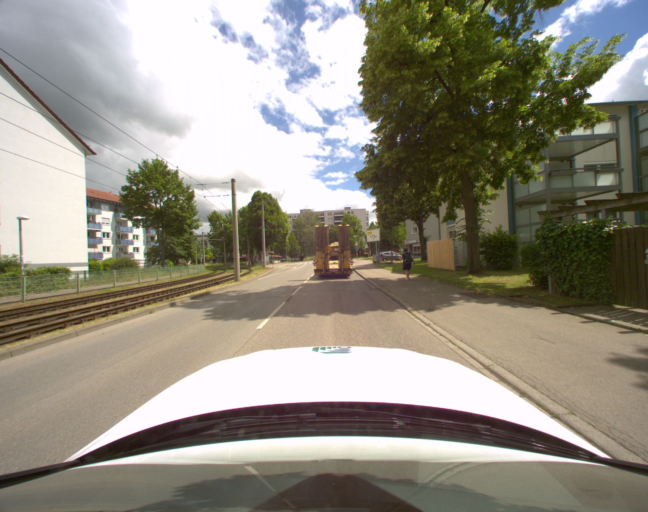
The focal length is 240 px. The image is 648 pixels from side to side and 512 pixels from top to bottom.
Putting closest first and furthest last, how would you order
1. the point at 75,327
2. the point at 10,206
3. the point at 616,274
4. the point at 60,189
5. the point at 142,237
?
the point at 616,274, the point at 75,327, the point at 10,206, the point at 60,189, the point at 142,237

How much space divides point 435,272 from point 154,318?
13745 mm

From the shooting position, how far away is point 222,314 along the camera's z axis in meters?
6.56

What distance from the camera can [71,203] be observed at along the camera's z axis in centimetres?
2085

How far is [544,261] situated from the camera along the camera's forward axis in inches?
269

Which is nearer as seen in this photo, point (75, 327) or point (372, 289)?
point (75, 327)

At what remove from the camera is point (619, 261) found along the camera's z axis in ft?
16.9

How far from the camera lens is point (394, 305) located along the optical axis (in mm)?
7186

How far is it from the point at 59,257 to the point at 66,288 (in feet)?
24.1

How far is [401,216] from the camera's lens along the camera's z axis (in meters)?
26.0

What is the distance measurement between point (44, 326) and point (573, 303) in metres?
12.4

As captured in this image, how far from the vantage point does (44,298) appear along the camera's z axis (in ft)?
38.1

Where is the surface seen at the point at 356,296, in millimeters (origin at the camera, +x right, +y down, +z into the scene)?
(1015, 1536, 8940)

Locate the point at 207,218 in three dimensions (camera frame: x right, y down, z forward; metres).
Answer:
(-32.61, -9.58, 65.53)

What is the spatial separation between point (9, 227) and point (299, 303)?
23216mm

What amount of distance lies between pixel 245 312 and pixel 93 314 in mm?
4592

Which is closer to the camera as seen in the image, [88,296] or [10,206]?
[88,296]

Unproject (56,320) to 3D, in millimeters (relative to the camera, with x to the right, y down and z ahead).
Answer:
(-8301, 1980, 7387)

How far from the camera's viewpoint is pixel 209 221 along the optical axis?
65958mm

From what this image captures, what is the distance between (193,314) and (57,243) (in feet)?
73.3

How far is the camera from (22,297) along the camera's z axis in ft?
35.0

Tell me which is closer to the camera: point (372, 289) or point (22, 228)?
point (372, 289)

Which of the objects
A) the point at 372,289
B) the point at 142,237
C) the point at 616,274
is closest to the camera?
the point at 616,274
